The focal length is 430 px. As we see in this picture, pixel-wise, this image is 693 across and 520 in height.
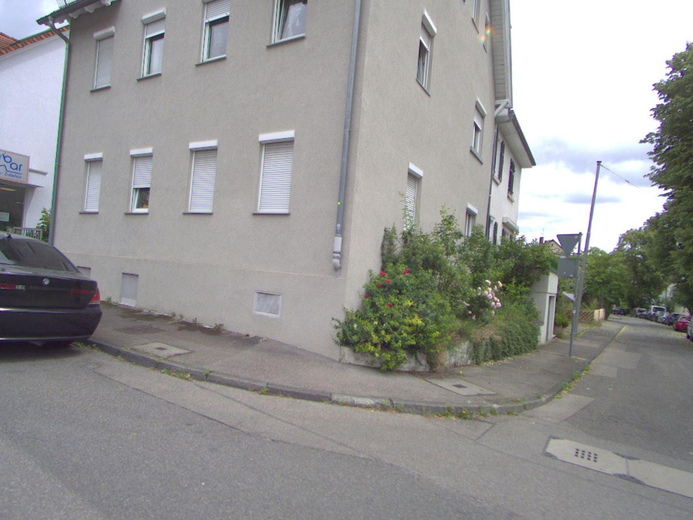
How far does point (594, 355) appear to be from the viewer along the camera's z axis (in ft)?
45.7

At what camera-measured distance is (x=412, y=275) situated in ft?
24.3

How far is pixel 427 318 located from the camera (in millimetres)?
6903

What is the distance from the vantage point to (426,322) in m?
6.79

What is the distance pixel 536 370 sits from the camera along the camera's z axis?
9304mm

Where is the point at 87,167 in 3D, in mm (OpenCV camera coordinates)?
(-6542, -2234, 10725)

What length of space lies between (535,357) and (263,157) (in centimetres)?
863

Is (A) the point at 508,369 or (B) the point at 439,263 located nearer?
(B) the point at 439,263

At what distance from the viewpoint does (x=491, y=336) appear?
9804 mm

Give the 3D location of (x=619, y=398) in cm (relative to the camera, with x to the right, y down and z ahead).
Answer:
(489, 239, 770)

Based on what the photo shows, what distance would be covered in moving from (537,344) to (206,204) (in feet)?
36.3

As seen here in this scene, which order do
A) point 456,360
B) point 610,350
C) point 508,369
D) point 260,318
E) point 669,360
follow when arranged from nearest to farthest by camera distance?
point 260,318 → point 456,360 → point 508,369 → point 669,360 → point 610,350

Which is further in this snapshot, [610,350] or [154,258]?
[610,350]

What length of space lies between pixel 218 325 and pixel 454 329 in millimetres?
4425

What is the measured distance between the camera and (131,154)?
9700 millimetres

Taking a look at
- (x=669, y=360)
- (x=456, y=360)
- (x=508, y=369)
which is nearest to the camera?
(x=456, y=360)

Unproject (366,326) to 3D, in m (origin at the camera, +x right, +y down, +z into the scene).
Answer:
(0.31, 0.97, 6.49)

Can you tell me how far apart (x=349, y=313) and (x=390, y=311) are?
0.63m

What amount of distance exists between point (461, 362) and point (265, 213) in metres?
4.67

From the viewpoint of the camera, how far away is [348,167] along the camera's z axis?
6.71 meters

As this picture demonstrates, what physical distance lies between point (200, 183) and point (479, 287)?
6.42 meters

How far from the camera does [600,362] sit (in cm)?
1285

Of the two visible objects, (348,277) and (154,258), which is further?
(154,258)
